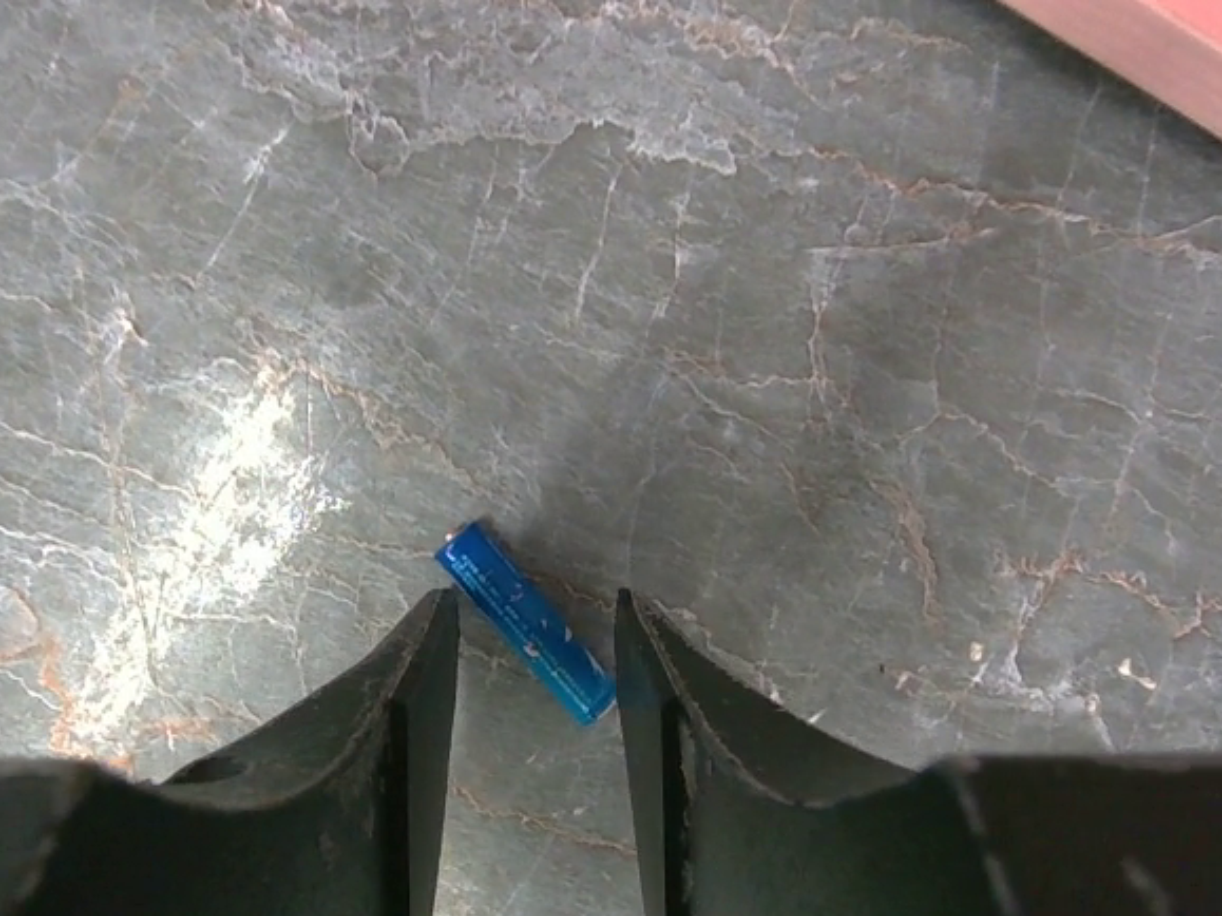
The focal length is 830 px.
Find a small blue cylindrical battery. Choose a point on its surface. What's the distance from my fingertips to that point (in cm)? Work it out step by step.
Where the fingertips would meet: pixel (532, 609), depth ≈ 14.9 cm
Small blue cylindrical battery: pixel (524, 623), depth ≈ 14.9 cm
Ahead = object depth - fingertip depth = 14.9 - 14.9 = 0.0 cm
Right of the fingertips ≈ -0.1 cm
Down from the fingertips ≈ 0.3 cm
Distance = sqrt(ahead^2 + right^2 + down^2) = sqrt(0.0^2 + (-0.1)^2 + 0.3^2) = 0.3 cm
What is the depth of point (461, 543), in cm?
14.8
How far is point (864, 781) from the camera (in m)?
0.07
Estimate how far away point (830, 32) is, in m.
0.15
